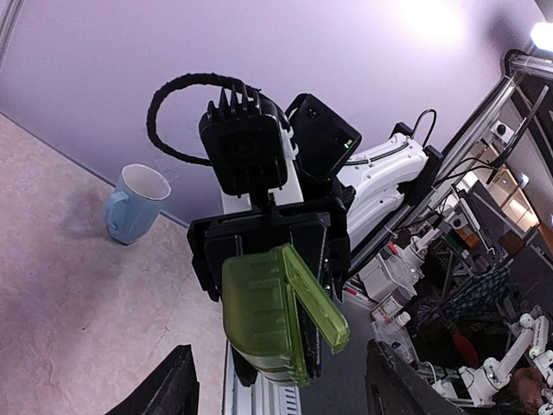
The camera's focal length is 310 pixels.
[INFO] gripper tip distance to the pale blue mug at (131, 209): 15 in.
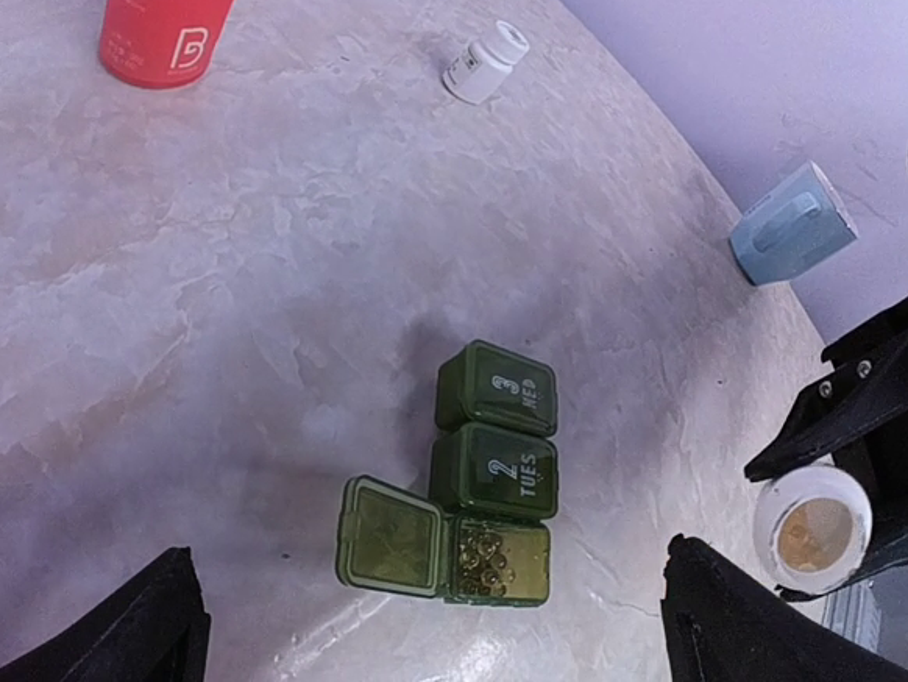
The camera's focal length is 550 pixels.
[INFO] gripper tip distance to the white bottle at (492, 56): 11 in.
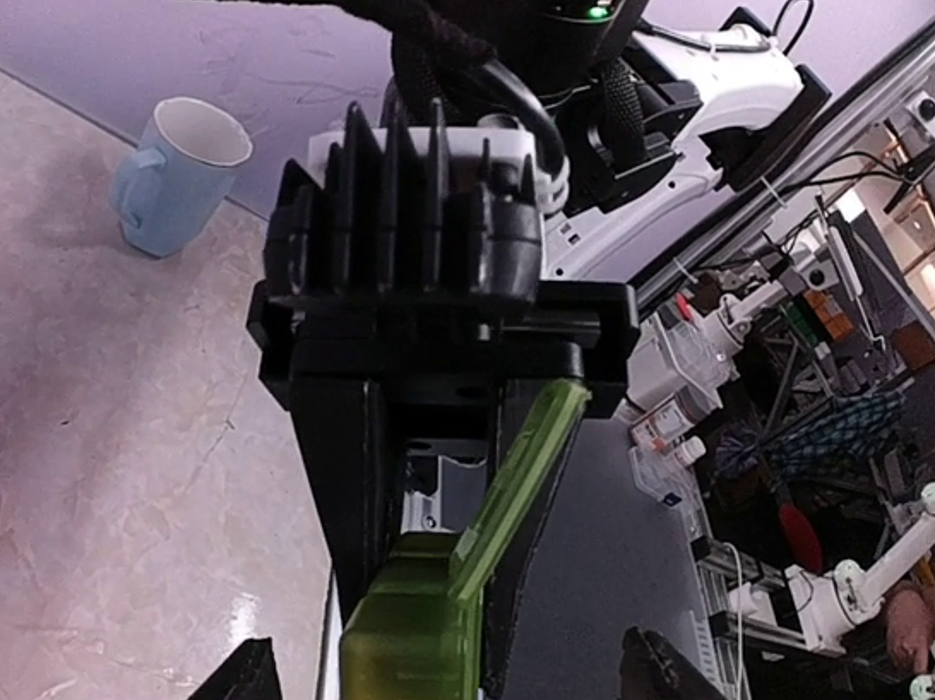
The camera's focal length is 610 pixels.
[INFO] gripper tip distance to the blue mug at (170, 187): 16 in.
